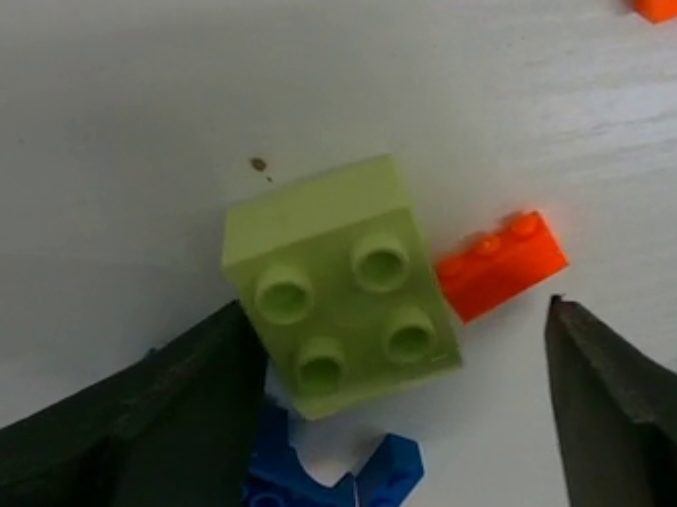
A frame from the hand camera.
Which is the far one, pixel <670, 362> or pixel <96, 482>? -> pixel <670, 362>
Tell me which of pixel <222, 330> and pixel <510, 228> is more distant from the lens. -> pixel <510, 228>
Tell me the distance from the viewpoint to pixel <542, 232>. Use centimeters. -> 14.4
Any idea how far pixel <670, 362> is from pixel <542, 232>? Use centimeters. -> 5.4
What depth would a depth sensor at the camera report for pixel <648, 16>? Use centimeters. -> 12.4
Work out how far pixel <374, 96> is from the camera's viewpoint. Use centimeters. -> 13.3
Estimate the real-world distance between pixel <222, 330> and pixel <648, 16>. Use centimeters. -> 8.7
